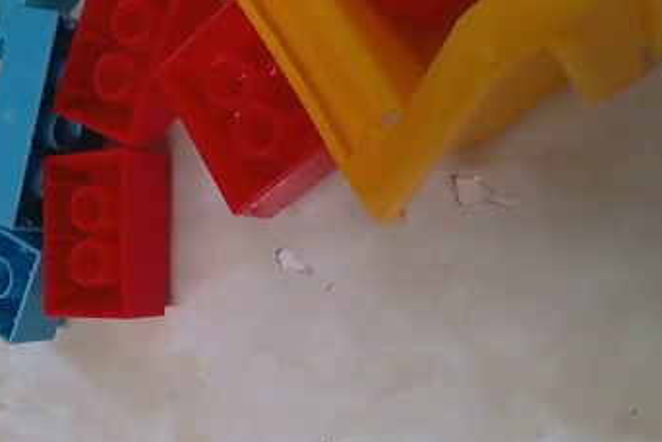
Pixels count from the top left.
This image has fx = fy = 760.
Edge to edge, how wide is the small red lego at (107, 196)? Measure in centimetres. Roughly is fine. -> 4 centimetres.
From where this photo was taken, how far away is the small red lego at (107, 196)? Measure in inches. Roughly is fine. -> 9 inches.
